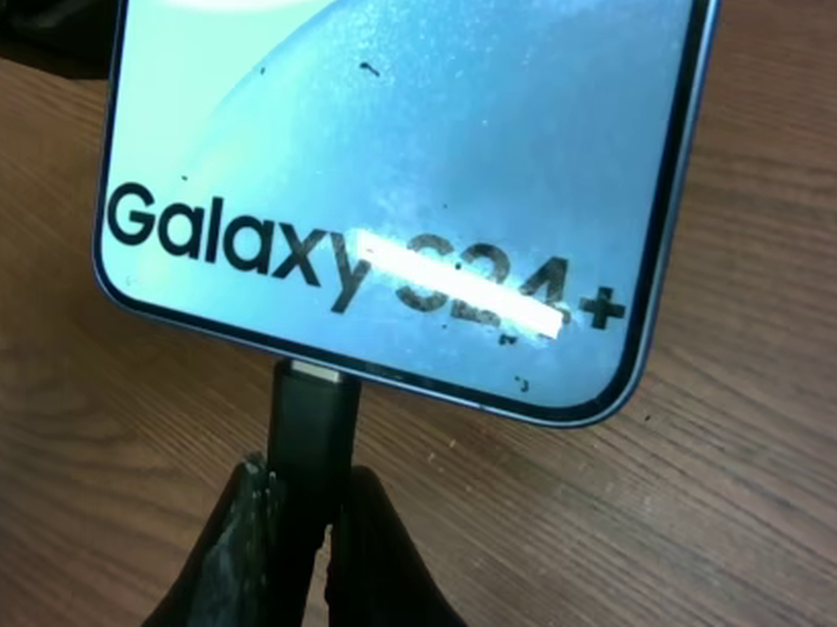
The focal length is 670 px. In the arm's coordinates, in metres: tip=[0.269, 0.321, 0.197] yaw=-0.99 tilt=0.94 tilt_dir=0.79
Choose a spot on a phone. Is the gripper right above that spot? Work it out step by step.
Phone: pixel (407, 72)
Where the gripper would land: (462, 567)
Gap right in the picture ≈ 0.021 m, after correcting for the viewing angle (in raw pixels, the point is left of the landing spot)
Gap up in the picture ≈ 0.040 m
Picture right, in the arm's axes = (cos(yaw), sin(yaw)) = (cos(-0.99), sin(-0.99)) = (0.549, -0.836)
Picture up, in the arm's axes = (-sin(yaw), cos(yaw)) = (0.836, 0.549)
Move = gap right × picture right + gap up × picture up = 0.021 × (0.549, -0.836) + 0.040 × (0.836, 0.549) = (0.045, 0.004) m
Goal = tip + move = (0.269, 0.321) + (0.045, 0.004) = (0.314, 0.325) m
Length of the move = √(0.045² + 0.004²) = 0.045 m
Lined up (within 0.02 m)? 0.045 ≥ 0.02, so no
